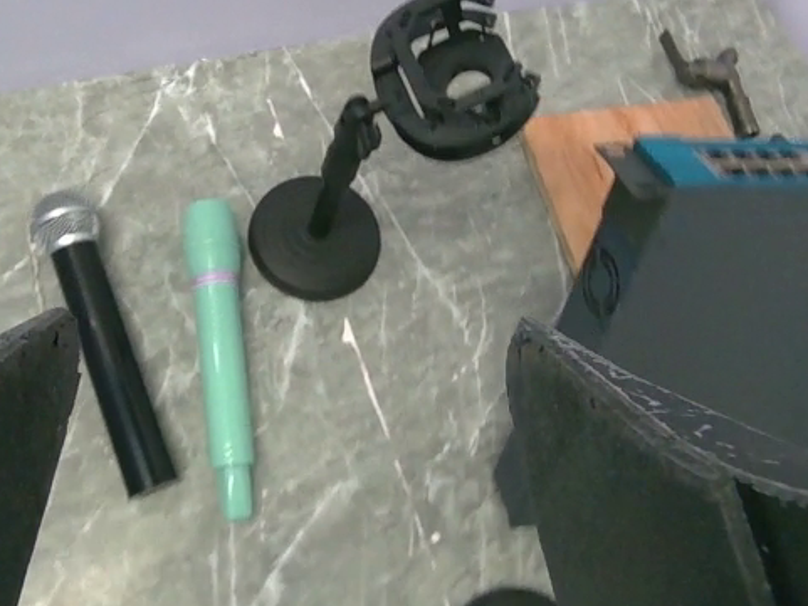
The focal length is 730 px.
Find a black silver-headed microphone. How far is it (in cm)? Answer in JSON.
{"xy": [108, 356], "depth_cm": 50.3}
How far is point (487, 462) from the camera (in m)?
0.552
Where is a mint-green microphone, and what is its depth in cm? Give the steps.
Location: (217, 339)
Edge pixels: (207, 198), (245, 518)
Size in pixels = √((245 − 207)² + (518 − 198)²) = 322 px
Physical size ≈ 23.4 cm
Distance from the camera = focal length × physical size ÷ size in pixels = 730 × 23.4 ÷ 322 = 53.0 cm
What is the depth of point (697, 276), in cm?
36.4
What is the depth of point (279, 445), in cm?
53.3
